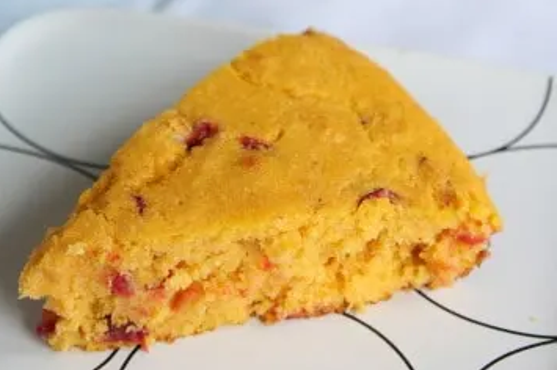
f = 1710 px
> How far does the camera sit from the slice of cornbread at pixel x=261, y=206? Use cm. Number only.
45.7
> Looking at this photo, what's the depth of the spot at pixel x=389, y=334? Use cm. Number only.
46.1
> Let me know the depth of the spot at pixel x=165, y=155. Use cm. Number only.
47.0
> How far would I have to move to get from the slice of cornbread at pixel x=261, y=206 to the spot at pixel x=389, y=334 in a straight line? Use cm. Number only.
4.9
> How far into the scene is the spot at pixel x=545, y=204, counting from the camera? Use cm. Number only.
48.7
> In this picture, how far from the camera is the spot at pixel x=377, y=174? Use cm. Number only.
46.9
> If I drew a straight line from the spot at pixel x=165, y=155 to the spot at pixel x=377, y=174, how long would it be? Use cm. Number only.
5.8
